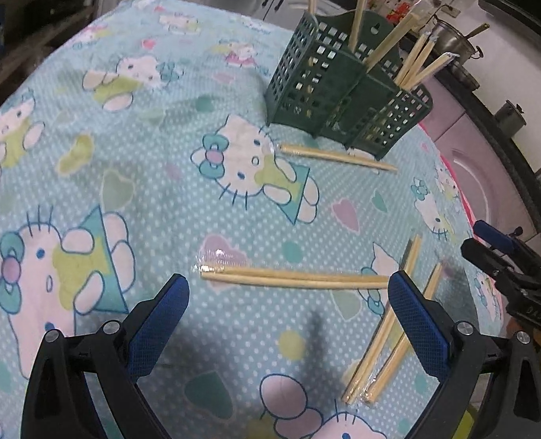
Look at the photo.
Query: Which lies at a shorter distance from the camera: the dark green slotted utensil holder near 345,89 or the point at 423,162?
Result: The dark green slotted utensil holder near 345,89 is closer.
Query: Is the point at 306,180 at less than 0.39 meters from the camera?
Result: Yes.
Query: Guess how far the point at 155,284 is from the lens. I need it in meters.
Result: I'd estimate 0.128 meters.
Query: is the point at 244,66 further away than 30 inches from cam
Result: No.
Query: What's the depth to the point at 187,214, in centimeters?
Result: Roughly 15.8 centimeters.
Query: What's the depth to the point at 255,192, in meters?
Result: Maybe 0.191 meters.
